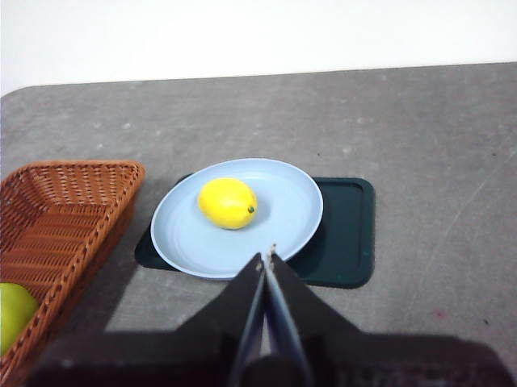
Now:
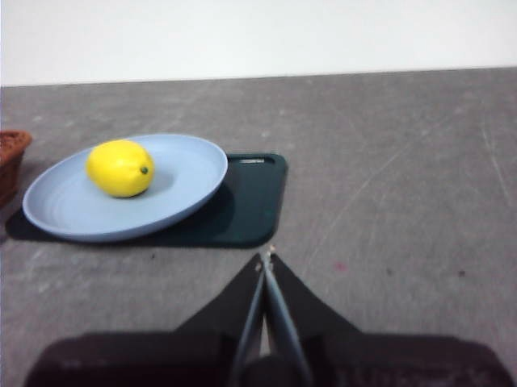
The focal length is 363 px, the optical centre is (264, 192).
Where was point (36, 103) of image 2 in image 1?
[121, 106]
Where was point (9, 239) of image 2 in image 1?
[139, 266]
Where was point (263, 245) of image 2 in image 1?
[363, 286]
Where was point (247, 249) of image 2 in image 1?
[349, 289]
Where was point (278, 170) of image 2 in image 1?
[367, 200]
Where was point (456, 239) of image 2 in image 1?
out of view
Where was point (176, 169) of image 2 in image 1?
[272, 198]
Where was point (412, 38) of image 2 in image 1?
[497, 30]
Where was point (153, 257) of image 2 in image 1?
hidden
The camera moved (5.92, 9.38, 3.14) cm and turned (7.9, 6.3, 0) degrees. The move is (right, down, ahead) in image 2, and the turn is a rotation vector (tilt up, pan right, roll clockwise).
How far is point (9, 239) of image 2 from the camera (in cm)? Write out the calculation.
Same point in image 1: (139, 266)
Lens distortion: small
With the camera's turn undone = (139, 266) rotated by (-7.9, -6.3, 0) degrees = (86, 325)
Disparity in y = 325 - 239 = 86 px
Pixels from centre = 325 - 192 = 133 px
Depth = (focal length × move down - pixels from centre × move ahead) / disparity = (363 × 9.38 - 133 × 3.14) / 86 = (3404.94 - 417.62) / 86 = 2987.32 / 86 = 34.7 cm
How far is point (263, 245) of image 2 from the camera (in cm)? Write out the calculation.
Same point in image 1: (363, 286)
Lens distortion: small
With the camera's turn undone = (363, 286) rotated by (-7.9, -6.3, 0) degrees = (325, 339)
Disparity in y = 339 - 245 = 94 px
Pixels from centre = 339 - 192 = 147 px
Depth = (focal length × move down - pixels from centre × move ahead) / disparity = (363 × 9.38 - 147 × 3.14) / 94 = (3404.94 - 461.58) / 94 = 2943.36 / 94 = 31.3 cm
